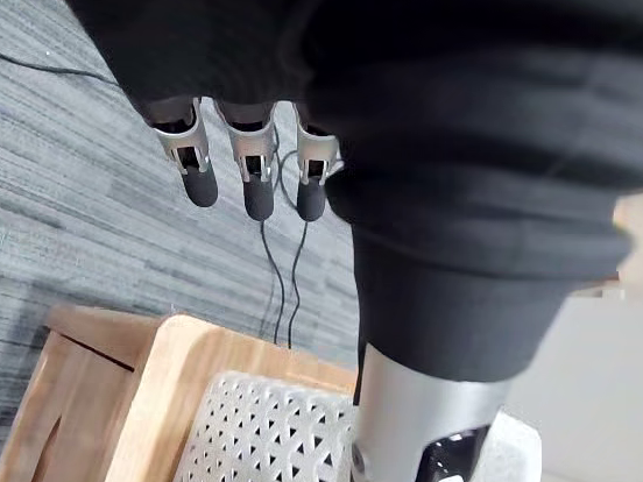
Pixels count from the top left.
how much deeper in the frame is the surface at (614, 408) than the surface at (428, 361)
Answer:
about 42.0 inches
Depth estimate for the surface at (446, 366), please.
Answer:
about 2.4 inches
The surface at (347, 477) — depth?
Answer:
about 5.0 inches
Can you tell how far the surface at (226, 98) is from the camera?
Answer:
about 3.3 inches
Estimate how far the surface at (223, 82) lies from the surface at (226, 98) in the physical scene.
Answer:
about 0.2 inches
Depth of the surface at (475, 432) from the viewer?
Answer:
about 2.7 inches
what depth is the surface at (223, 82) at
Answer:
about 3.1 inches
